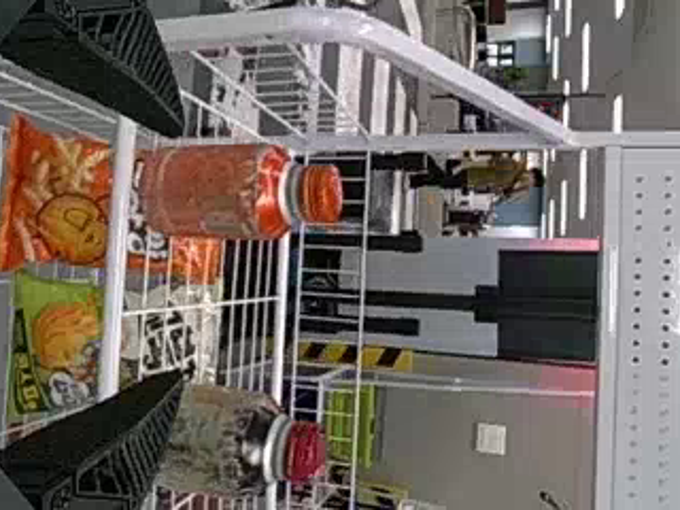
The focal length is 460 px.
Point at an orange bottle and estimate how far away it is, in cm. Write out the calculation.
Location: (234, 192)
Opposite edges: (141, 191), (341, 191)
Apparent size = 341 − 141 = 200 px
True size ≈ 13.1 cm
Distance = focal length × true size ÷ apparent size = 460 × 13.1 ÷ 200 = 30.1 cm
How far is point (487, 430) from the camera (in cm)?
200.4
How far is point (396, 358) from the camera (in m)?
2.10
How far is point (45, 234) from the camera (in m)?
0.48
